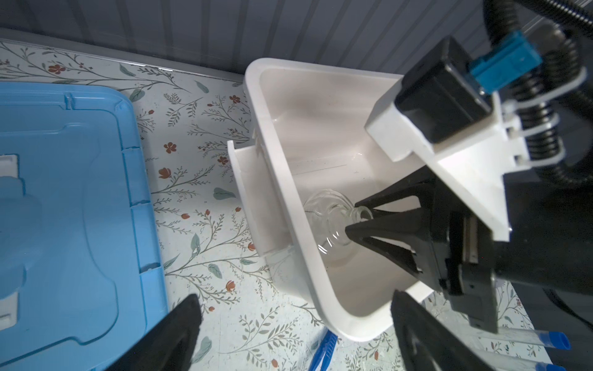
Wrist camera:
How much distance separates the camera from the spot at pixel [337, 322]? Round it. roughly 5 inches
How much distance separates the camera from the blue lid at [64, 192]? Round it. roughly 9 inches
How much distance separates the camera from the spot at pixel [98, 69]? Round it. roughly 12 inches
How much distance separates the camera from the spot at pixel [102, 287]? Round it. roughly 9 inches
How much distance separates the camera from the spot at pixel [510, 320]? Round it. roughly 18 inches
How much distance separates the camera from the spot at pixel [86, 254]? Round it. roughly 9 inches
